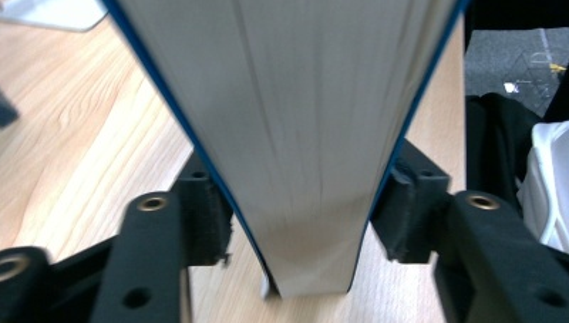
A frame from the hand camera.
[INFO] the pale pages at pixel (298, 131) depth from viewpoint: 2.4 in
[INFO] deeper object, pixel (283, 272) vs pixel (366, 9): pixel (283, 272)
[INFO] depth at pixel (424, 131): 8.3 in
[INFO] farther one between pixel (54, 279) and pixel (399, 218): pixel (399, 218)
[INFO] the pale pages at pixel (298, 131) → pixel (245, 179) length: 0.7 in
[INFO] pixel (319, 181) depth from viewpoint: 2.9 in
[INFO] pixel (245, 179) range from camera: 2.8 in
